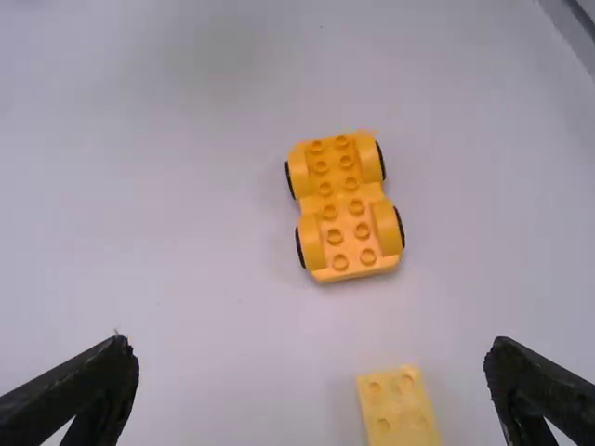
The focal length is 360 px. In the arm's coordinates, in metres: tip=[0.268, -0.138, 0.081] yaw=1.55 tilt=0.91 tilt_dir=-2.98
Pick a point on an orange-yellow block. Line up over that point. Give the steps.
Orange-yellow block: at (350, 234)
Going straight down, the gripper lands at: (357, 375)
Gap right in the picture ~ 0.003 m
Gap up in the picture ~ 0.076 m
Picture right, in the arm's axes = (cos(yaw), sin(yaw)) = (cos(1.55), sin(1.55)) = (0.021, 1.000)
Picture up, in the arm's axes = (-sin(yaw), cos(yaw)) = (-1.000, 0.021)
Move = gap right * picture right + gap up * picture up = 0.003 * (0.021, 1.000) + 0.076 * (-1.000, 0.021) = (-0.076, 0.005) m
Target = tip + move = (0.268, -0.138) + (-0.076, 0.005) = (0.192, -0.133) m
Distance to move = sqrt((-0.076)**2 + 0.005**2) = 0.076 m
Lined up before the move (within 0.02 m)? 0.076 >= 0.02, so no
